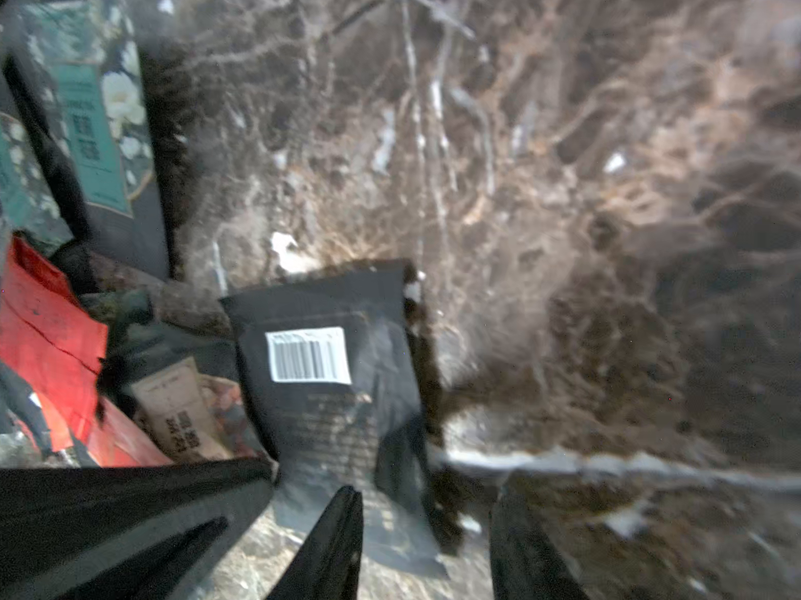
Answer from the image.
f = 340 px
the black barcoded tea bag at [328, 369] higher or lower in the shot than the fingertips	higher
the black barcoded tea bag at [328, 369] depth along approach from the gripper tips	3.0 cm
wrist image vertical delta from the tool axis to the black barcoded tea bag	1.7 cm up
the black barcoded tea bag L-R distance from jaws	3.2 cm left
